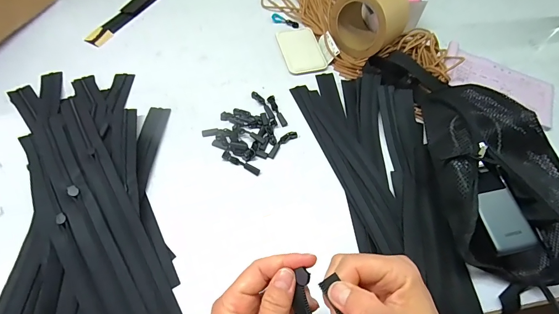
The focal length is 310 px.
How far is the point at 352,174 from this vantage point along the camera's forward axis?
43.0cm

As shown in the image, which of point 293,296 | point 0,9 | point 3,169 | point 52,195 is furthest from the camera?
point 0,9

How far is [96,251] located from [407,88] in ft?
1.569

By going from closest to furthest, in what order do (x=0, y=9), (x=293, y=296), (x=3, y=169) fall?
1. (x=293, y=296)
2. (x=3, y=169)
3. (x=0, y=9)

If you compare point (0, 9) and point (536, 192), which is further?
point (0, 9)

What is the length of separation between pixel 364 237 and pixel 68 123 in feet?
1.358

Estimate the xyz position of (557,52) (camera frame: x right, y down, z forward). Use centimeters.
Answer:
(55.7, -21.0, 62.1)

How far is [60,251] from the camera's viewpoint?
1.108ft

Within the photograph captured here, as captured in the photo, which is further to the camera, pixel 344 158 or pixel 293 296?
pixel 344 158

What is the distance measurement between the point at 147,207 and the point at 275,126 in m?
0.209

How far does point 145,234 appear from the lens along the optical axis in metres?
0.372

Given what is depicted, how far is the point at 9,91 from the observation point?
468 mm

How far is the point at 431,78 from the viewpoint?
50.3cm

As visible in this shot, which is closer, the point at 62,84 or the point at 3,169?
the point at 3,169

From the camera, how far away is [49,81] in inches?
19.25

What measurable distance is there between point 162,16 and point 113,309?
48.4cm

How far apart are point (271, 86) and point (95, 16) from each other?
35.0 cm

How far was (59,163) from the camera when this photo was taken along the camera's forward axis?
380 millimetres

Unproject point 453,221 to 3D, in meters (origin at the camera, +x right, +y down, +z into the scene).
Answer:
(0.220, 0.081, 0.390)

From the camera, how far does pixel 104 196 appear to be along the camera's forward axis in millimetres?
374

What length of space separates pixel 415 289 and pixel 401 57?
398 mm

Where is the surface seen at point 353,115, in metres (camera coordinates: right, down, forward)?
(0.115, -0.065, 0.481)

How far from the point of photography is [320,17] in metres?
0.587
